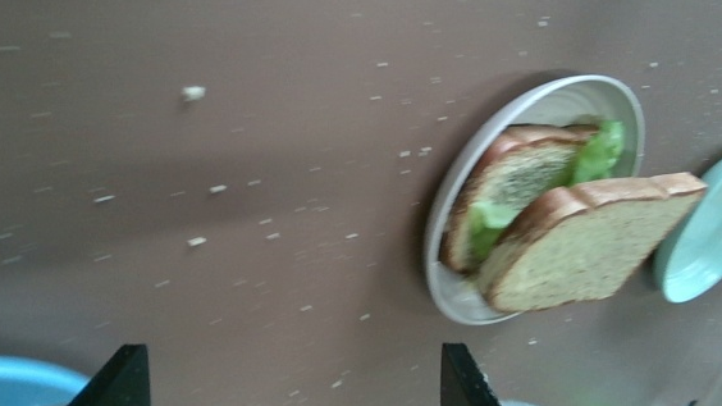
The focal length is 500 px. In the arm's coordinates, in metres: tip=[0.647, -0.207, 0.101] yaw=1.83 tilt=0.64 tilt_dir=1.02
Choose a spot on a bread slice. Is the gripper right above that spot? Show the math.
Bread slice: pixel (572, 247)
Going straight down, the gripper lands at: (207, 197)
Offset right in the picture ≈ 0.198 m
Offset up in the picture ≈ -0.063 m
Picture right, in the arm's axes = (cos(yaw), sin(yaw)) = (cos(1.83), sin(1.83)) = (-0.256, 0.967)
Picture up, in the arm's axes = (-sin(yaw), cos(yaw)) = (-0.967, -0.256)
Move = offset right × picture right + offset up × picture up = 0.198 × (-0.256, 0.967) + (-0.063) × (-0.967, -0.256) = (0.010, 0.208) m
New position = tip + move = (0.647, -0.207) + (0.010, 0.208) = (0.657, 0.001) m
Distance to move = √(0.010² + 0.208²) = 0.208 m
Lined up (within 0.02 m)? 0.208 ≥ 0.02, so no
